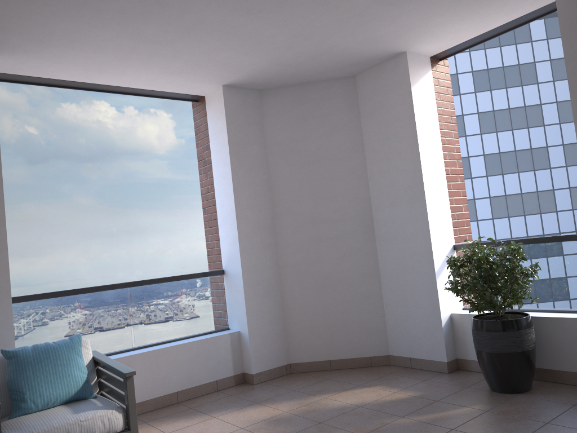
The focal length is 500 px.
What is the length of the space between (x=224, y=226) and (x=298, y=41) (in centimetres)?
192

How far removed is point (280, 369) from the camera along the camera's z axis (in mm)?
4921

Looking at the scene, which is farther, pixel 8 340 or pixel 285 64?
pixel 285 64

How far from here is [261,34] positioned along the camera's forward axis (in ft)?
12.7

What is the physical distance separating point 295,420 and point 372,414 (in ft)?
1.82

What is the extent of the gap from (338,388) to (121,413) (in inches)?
76.2

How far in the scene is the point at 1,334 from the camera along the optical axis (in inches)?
138

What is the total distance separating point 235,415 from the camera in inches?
152

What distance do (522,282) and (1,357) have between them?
142 inches

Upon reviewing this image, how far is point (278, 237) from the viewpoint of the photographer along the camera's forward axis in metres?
5.07

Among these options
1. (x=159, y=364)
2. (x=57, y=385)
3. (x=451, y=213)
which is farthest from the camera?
(x=451, y=213)

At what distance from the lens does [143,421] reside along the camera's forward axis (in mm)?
3986

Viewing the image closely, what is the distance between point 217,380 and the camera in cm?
465

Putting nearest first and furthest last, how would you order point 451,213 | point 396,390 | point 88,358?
1. point 88,358
2. point 396,390
3. point 451,213

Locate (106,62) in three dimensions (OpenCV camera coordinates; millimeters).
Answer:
(-1479, -1250, 4053)

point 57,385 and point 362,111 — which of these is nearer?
point 57,385

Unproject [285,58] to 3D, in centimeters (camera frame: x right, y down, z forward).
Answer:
(-2, -139, 439)

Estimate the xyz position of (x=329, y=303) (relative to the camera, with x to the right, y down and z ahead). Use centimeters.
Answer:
(41, 87, 497)

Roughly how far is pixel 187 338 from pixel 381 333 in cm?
187

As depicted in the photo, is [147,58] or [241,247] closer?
[147,58]

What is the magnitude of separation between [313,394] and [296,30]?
9.69ft

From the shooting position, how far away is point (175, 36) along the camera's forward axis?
373 centimetres

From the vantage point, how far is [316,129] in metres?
5.08
